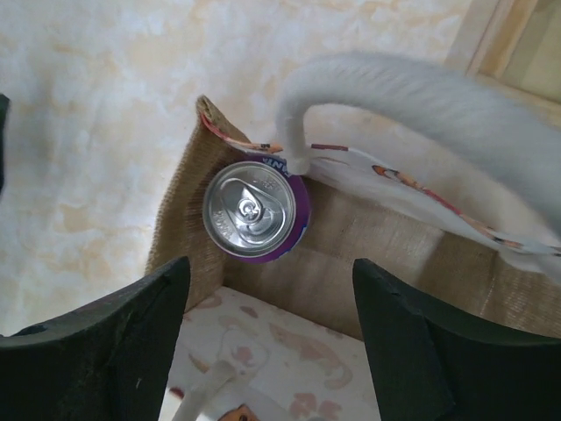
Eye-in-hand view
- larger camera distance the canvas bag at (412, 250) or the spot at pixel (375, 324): the canvas bag at (412, 250)
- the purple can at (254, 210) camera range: 19.3cm
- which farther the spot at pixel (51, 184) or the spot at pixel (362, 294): the spot at pixel (51, 184)
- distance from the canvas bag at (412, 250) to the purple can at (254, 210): 16.0cm
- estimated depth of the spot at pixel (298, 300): 30.2cm
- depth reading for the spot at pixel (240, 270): 31.1cm
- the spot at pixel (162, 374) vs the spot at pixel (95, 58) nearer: the spot at pixel (162, 374)
